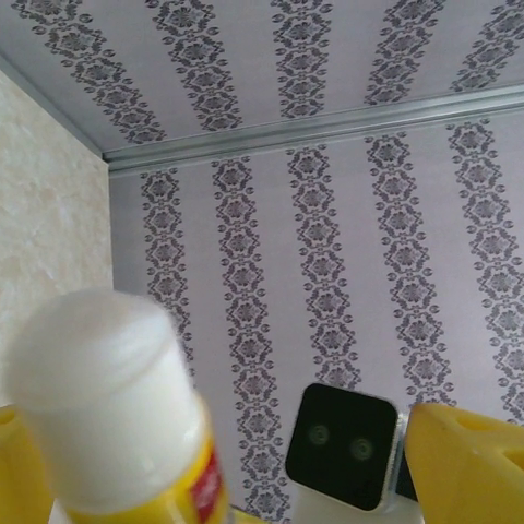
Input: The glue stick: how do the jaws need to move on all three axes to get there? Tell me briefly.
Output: It's 1.7 cm left, 3.7 cm up and 3.0 cm back.
